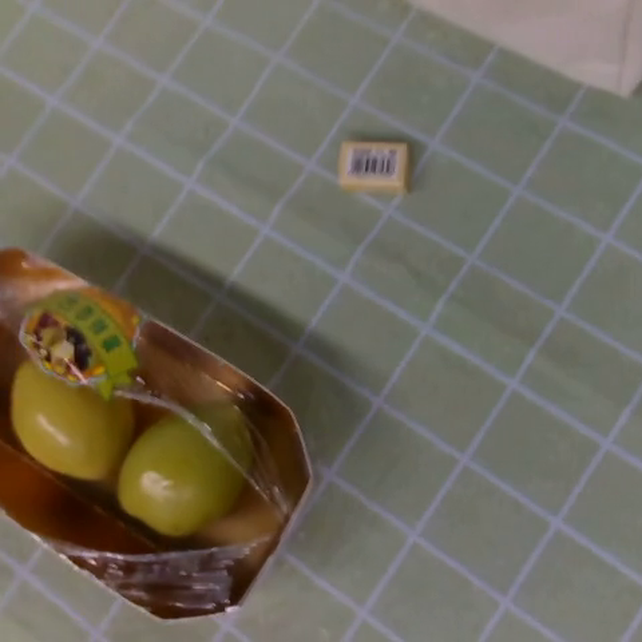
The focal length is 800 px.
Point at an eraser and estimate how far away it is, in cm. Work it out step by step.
Pixel: (372, 166)
Edges: (338, 166), (408, 168)
Size in the image = √((408 - 338)² + (168 - 166)²) = 70 px
Real size ≈ 3.4 cm
Depth = focal length × real size / size in the image = 800 × 3.4 / 70 = 38.9 cm
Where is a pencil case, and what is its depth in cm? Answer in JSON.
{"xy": [575, 32], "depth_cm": 33.4}
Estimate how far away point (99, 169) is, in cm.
41.0
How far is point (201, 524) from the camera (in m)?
0.347
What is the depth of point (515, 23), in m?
0.358
